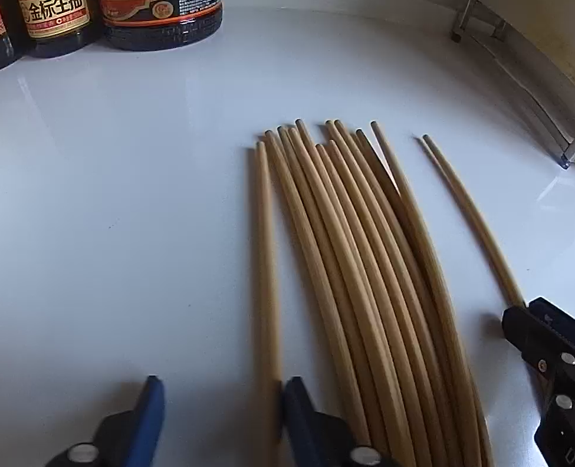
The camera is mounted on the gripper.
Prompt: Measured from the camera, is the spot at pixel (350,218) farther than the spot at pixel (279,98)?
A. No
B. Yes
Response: A. No

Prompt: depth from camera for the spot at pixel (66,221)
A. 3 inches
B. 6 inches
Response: B. 6 inches

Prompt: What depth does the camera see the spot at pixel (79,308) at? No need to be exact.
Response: 5 inches.

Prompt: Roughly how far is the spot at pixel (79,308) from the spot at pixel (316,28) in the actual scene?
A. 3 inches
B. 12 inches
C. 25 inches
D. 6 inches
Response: B. 12 inches

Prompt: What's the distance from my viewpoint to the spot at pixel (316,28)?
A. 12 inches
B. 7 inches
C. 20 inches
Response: A. 12 inches

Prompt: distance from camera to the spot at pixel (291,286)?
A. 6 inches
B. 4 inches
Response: A. 6 inches

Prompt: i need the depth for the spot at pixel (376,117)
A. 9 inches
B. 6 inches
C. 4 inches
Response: A. 9 inches

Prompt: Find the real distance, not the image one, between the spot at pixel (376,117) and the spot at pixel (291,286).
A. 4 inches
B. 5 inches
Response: B. 5 inches

